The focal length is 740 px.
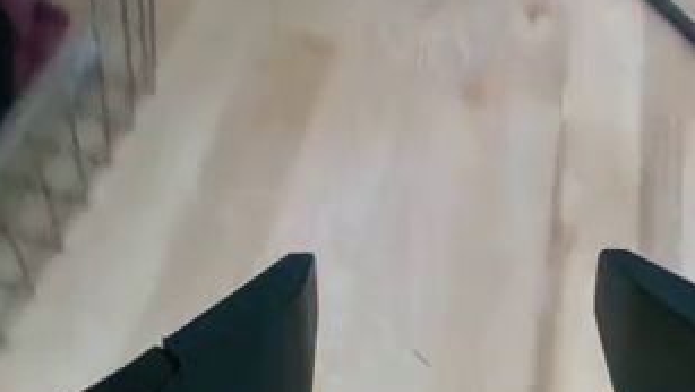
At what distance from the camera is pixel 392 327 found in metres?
0.354

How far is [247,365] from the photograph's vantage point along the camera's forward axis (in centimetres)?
7.3

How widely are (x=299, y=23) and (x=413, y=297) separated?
0.188 meters

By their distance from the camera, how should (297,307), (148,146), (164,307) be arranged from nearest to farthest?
(297,307)
(164,307)
(148,146)

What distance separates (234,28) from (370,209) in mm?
146

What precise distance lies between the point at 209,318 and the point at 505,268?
0.304m

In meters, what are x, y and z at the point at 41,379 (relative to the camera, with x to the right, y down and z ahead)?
(-0.133, 0.080, 0.332)

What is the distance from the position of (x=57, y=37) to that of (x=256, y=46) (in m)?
0.111

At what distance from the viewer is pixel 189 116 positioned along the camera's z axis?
40.8cm

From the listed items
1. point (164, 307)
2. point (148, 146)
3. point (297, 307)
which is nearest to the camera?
point (297, 307)

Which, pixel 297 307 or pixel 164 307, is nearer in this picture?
pixel 297 307

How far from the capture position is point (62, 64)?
400 millimetres

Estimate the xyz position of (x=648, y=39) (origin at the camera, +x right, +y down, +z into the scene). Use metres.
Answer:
(0.195, -0.101, 0.459)

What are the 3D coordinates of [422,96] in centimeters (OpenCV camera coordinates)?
(4.4, -5.8, 42.4)

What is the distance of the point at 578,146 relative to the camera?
1.354ft

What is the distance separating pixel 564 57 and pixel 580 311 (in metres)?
0.168

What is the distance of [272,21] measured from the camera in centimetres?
44.7

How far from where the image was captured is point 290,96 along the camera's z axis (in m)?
0.418

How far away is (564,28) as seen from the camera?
18.08 inches

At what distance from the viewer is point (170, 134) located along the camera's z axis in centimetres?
40.1

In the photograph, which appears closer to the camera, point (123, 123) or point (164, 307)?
point (164, 307)

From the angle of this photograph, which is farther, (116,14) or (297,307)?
(116,14)

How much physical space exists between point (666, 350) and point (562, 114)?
14.11 inches
